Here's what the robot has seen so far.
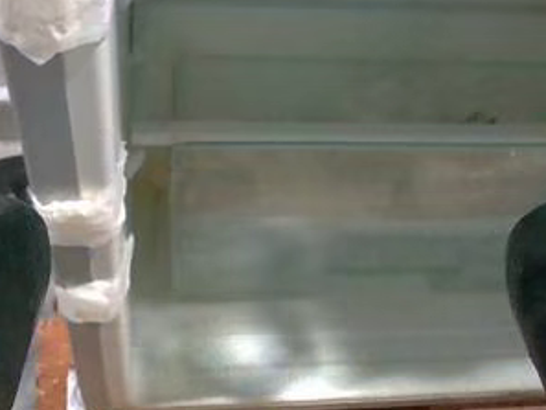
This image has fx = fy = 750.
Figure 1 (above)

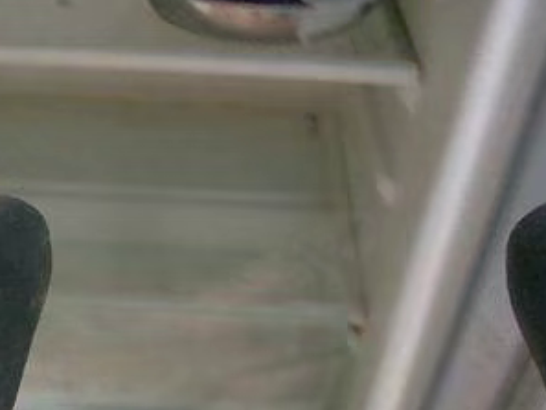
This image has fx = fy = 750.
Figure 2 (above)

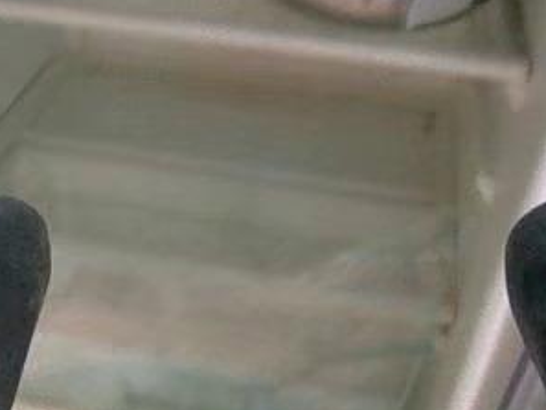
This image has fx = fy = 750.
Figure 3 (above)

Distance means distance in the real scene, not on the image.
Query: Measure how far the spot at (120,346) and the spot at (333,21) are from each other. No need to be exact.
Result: 33 cm
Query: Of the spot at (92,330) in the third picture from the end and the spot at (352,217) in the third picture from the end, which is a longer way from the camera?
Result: the spot at (352,217) in the third picture from the end
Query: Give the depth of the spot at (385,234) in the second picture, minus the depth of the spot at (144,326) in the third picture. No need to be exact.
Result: -12 cm
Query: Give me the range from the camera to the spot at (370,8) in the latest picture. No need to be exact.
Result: 37 cm
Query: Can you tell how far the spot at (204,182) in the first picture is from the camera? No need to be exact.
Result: 44 cm
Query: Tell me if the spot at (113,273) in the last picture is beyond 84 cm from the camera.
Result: no
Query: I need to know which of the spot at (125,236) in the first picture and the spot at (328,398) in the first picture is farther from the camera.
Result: the spot at (328,398) in the first picture
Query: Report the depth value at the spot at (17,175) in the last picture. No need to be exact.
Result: 63 cm
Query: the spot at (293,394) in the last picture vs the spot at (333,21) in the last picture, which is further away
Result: the spot at (293,394) in the last picture
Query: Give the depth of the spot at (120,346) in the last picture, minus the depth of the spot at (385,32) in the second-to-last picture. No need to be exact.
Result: 19 cm
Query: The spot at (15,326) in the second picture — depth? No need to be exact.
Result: 9 cm
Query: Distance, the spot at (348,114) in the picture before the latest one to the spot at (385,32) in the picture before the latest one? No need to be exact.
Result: 18 cm
